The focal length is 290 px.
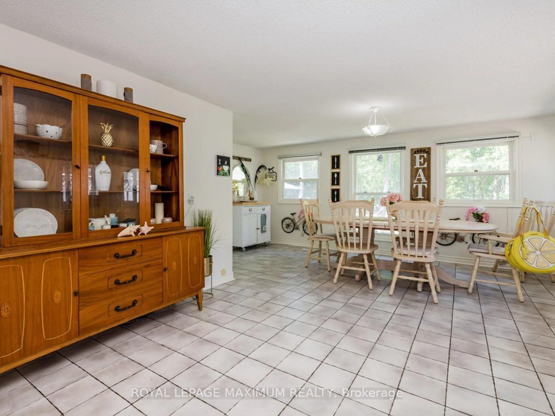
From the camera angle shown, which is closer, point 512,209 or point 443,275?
point 443,275

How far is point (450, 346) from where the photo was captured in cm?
223

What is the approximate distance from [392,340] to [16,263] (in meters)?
2.59

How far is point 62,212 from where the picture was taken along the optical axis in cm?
196

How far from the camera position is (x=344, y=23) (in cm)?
190

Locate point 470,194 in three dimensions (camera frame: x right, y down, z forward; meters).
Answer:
(3.21, -0.23, 4.90)

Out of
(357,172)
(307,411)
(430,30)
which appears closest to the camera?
(307,411)

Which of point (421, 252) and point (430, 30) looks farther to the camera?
point (421, 252)

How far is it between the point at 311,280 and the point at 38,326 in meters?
2.94

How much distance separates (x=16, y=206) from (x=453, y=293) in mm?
4177

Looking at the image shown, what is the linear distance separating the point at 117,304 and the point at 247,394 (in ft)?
3.84

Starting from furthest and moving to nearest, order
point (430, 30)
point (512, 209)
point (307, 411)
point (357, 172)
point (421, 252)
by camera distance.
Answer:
1. point (357, 172)
2. point (512, 209)
3. point (421, 252)
4. point (430, 30)
5. point (307, 411)

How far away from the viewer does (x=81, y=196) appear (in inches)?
79.0

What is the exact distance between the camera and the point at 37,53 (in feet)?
6.64

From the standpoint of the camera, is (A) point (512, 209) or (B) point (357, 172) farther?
(B) point (357, 172)

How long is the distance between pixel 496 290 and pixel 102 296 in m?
4.17

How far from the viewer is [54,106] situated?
1893mm

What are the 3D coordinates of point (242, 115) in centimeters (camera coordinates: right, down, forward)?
(-52, -135, 411)

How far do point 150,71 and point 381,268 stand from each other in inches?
143

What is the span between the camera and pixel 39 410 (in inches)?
58.6

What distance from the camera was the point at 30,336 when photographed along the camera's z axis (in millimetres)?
1649

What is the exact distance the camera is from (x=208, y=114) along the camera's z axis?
11.5 feet

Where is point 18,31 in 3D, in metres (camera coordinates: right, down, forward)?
(-1.82, -1.24, 1.92)
